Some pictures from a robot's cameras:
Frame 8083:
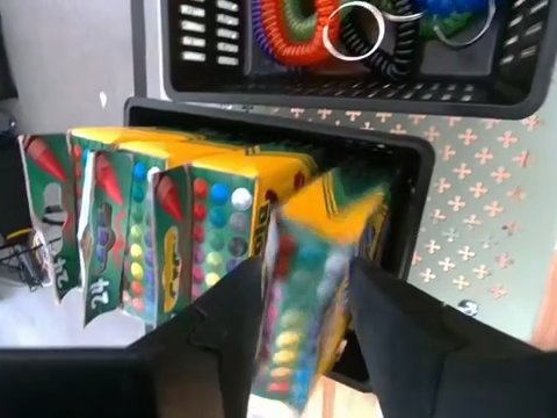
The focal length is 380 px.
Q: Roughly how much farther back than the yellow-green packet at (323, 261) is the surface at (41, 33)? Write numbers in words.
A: sixty-six inches
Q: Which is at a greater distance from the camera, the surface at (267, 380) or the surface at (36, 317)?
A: the surface at (36, 317)
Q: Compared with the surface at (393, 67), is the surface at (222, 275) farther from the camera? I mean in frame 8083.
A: no
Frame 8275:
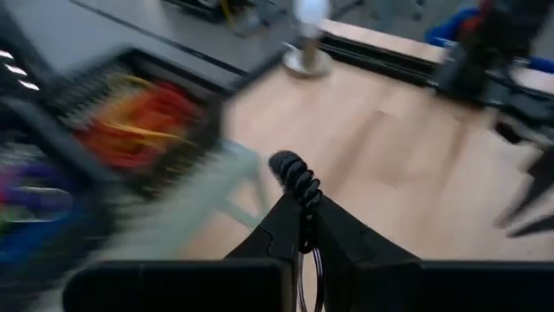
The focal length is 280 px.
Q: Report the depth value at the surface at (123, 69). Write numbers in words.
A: eleven inches
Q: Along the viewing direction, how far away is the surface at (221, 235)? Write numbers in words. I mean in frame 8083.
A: five inches
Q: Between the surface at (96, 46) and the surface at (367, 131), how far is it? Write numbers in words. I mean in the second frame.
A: one hundred seventeen inches
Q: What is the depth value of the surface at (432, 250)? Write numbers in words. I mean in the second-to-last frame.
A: eight inches
